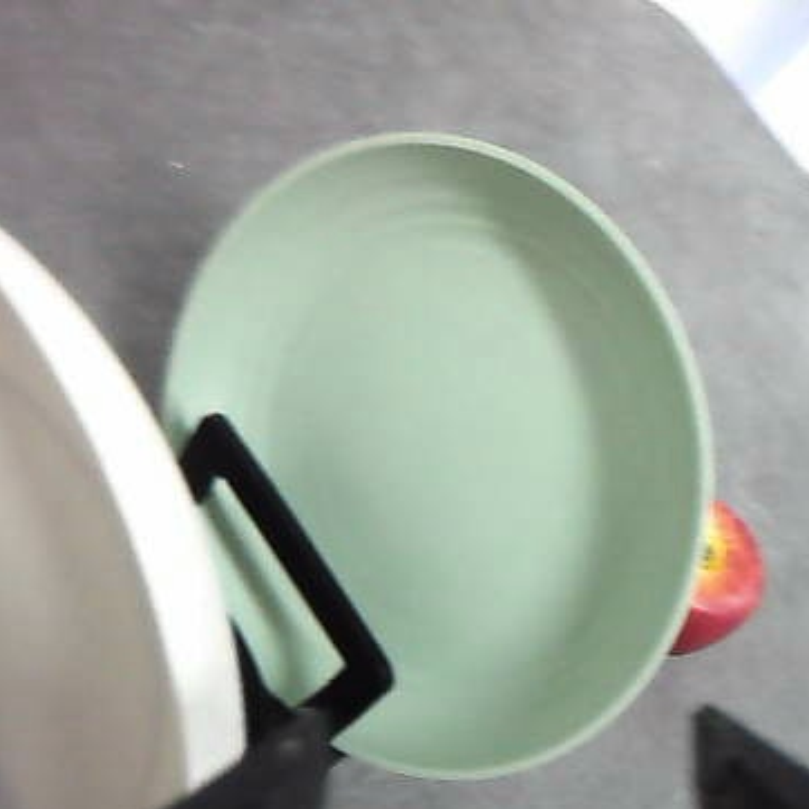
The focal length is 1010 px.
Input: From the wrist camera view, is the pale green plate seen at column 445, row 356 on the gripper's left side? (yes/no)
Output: yes
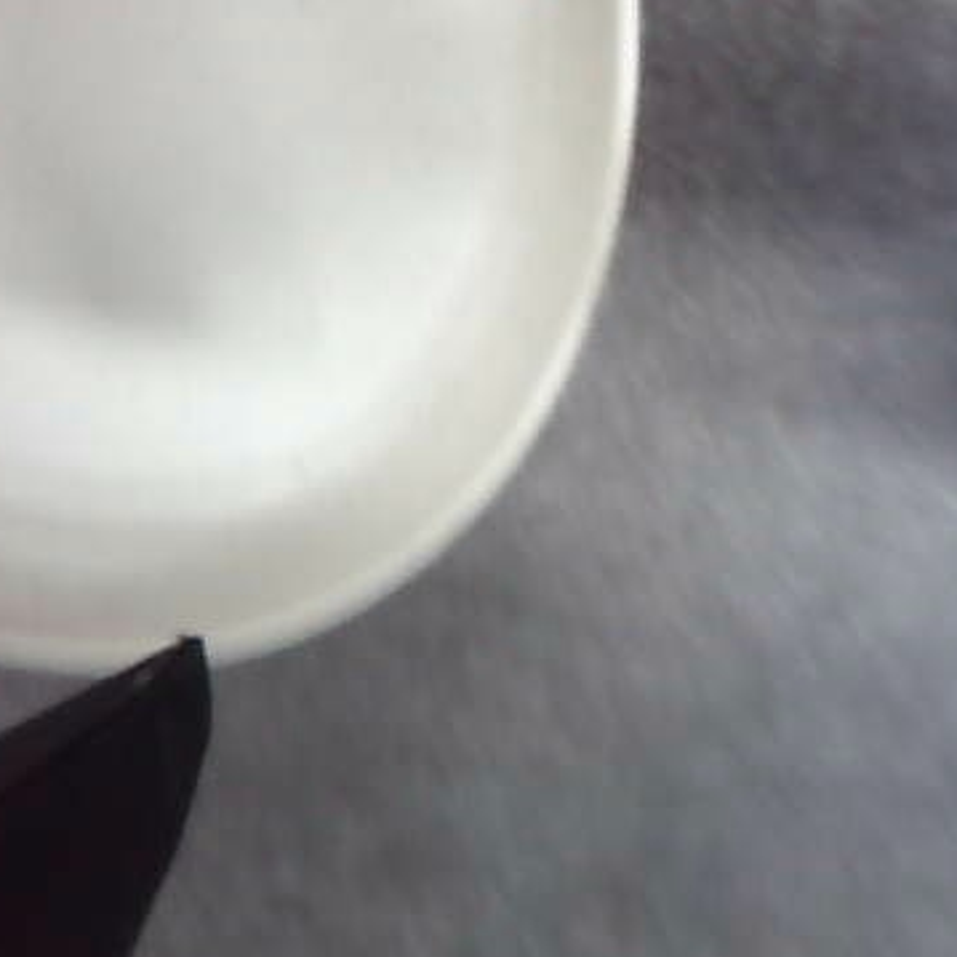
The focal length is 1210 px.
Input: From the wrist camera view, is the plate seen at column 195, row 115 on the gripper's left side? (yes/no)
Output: yes
